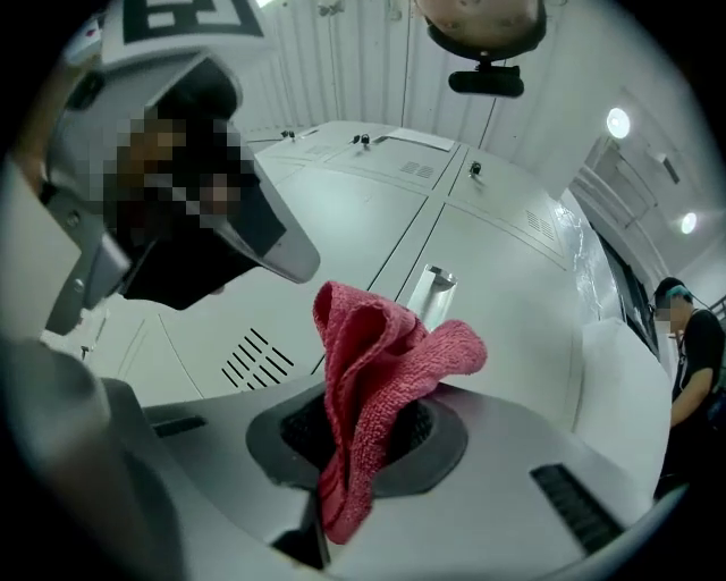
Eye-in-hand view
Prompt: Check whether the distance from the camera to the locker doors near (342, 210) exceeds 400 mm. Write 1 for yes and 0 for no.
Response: 0

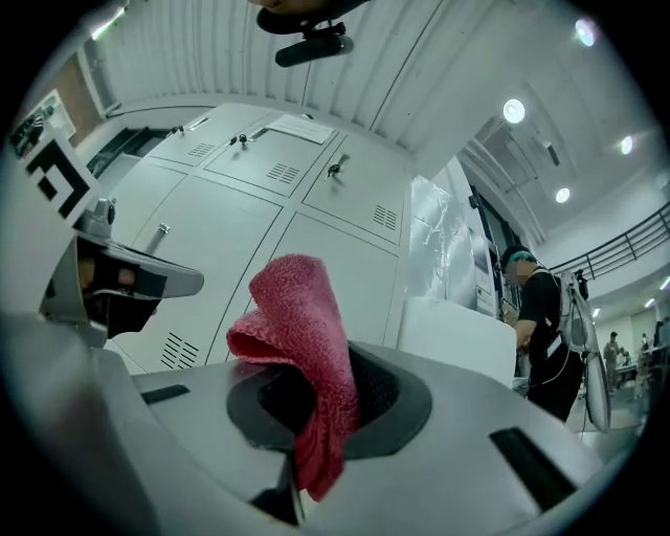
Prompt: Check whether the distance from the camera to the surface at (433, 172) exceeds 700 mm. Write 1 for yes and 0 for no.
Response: 1

